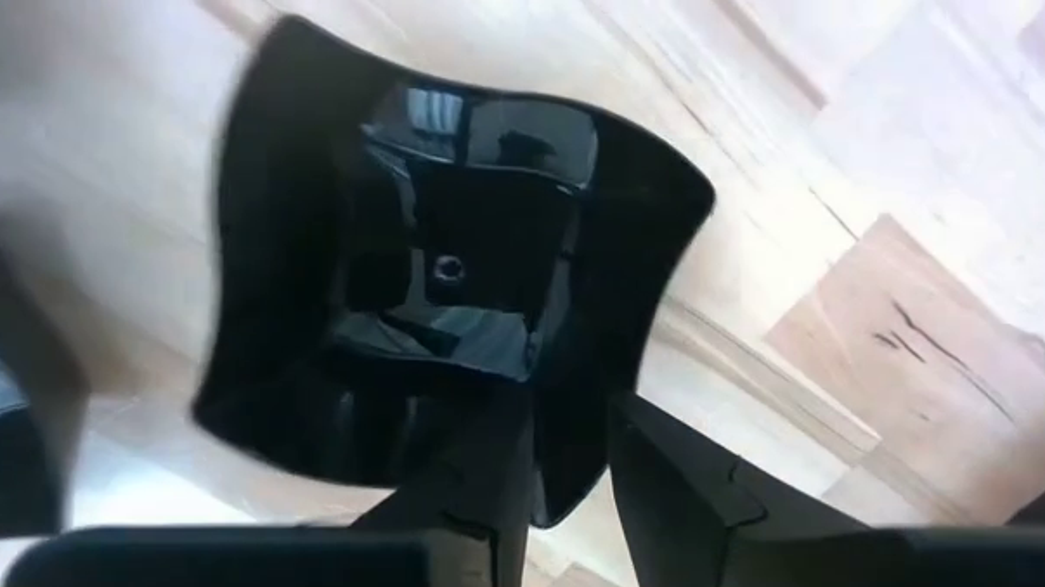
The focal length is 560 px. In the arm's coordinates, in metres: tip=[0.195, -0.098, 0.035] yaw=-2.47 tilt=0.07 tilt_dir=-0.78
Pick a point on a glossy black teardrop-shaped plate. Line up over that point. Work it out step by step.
Glossy black teardrop-shaped plate: at (460, 222)
Spot straight below the gripper: (559, 339)
Gap right in the image ≈ -0.025 m
Gap up in the image ≈ 0.031 m
Image right, in the arm's axes = (cos(yaw), sin(yaw)) = (cos(-2.47), sin(-2.47)) = (-0.783, -0.622)
Image up, in the arm's axes = (-sin(yaw), cos(yaw)) = (0.622, -0.783)
Move = gap right × image right + gap up × image up = -0.025 × (-0.783, -0.622) + 0.031 × (0.622, -0.783) = (0.039, -0.009) m
Target = tip + move = (0.195, -0.098) + (0.039, -0.009) = (0.234, -0.107) m
Distance to move = √(0.039² + (-0.009)²) = 0.040 m
Lined up already (within 0.02 m)? 0.040 ≥ 0.02, so no
